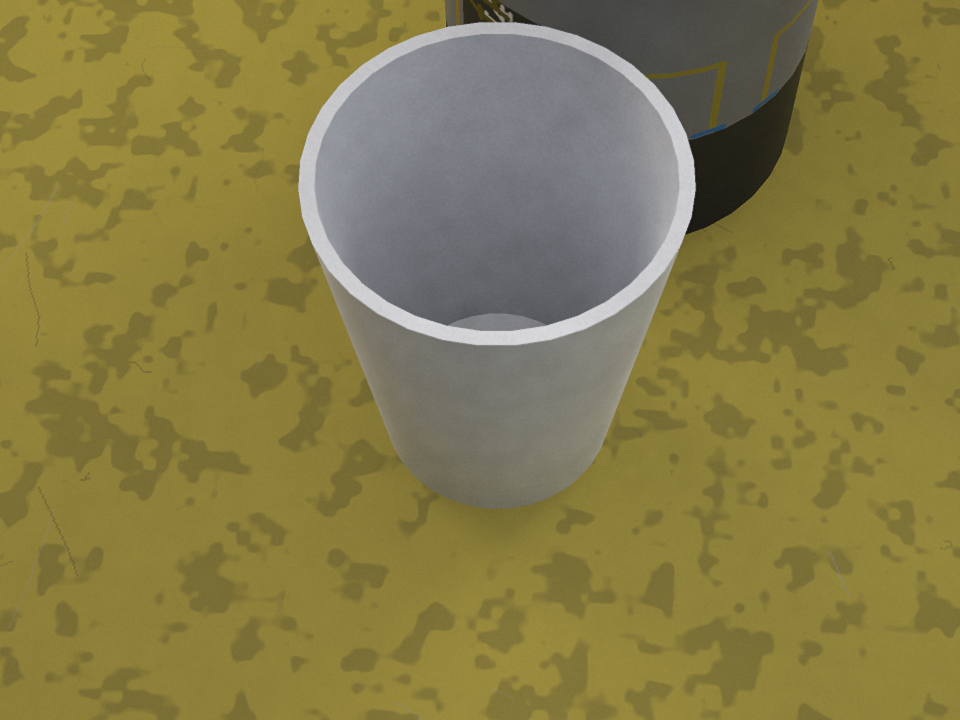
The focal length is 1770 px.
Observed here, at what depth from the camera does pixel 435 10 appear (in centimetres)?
47.4

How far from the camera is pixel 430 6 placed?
474 mm

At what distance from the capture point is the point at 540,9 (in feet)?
1.213

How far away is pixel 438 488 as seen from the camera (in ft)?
1.306

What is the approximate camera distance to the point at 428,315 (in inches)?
16.22

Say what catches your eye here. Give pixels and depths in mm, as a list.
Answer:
- cup [497, 237]: 399 mm

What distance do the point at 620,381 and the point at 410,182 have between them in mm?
62

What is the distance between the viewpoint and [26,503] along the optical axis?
402 millimetres

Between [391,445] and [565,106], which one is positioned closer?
[565,106]

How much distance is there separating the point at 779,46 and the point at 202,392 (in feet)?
0.507

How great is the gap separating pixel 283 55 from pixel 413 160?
0.109 meters

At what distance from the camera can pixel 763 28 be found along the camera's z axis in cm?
37.8

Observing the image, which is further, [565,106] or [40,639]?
[40,639]

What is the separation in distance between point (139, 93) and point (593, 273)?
5.59 inches

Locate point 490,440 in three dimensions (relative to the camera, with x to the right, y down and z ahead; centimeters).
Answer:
(0.2, 1.6, 35.9)

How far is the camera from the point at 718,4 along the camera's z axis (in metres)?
0.363

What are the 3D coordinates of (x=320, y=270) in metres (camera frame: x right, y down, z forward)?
(-0.039, -0.022, 0.433)
